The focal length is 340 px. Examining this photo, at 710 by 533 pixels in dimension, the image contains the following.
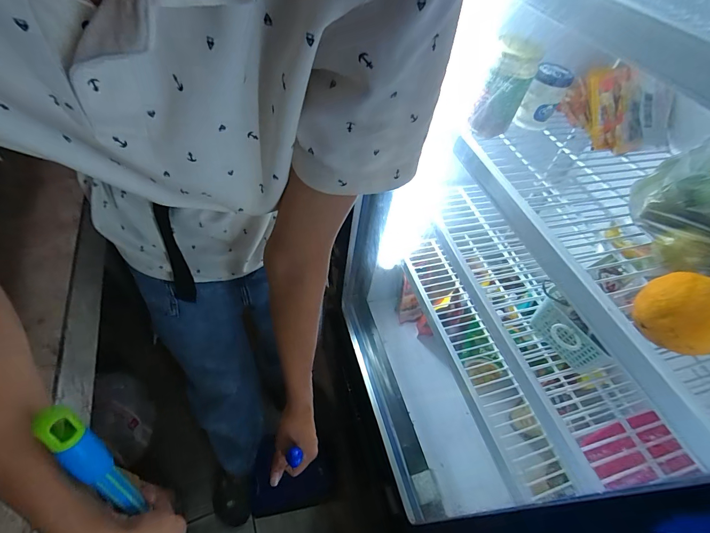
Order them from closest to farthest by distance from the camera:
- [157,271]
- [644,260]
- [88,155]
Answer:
[88,155] < [644,260] < [157,271]

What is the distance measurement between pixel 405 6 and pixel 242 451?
3.716ft

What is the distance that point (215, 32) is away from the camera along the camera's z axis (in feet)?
0.57

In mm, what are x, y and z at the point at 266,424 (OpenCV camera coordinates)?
(-276, 489, 1063)

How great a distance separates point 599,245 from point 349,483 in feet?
3.05

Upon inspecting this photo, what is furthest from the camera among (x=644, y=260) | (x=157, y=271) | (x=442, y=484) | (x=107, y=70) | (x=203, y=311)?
(x=442, y=484)

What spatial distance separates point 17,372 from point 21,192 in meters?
0.55

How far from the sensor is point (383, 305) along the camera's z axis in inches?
38.89

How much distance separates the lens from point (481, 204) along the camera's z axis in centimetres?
65.5

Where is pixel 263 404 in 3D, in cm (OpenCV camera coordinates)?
(-28.0, 42.3, 105.5)

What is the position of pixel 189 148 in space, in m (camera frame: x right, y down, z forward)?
(-0.114, -0.081, 0.235)

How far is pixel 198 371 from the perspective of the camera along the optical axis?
684 mm

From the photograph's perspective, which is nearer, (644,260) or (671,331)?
(671,331)

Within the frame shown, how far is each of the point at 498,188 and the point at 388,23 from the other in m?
0.31

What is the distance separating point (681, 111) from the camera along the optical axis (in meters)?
0.55

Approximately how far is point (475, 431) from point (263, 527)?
704 mm

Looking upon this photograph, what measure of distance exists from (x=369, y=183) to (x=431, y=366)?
0.73m

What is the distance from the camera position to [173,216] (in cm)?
40.5

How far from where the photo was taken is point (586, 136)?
1.915 ft

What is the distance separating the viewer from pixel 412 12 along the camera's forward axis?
0.565 feet

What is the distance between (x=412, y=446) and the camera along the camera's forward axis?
0.77 meters

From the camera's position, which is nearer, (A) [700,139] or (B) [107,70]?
(B) [107,70]
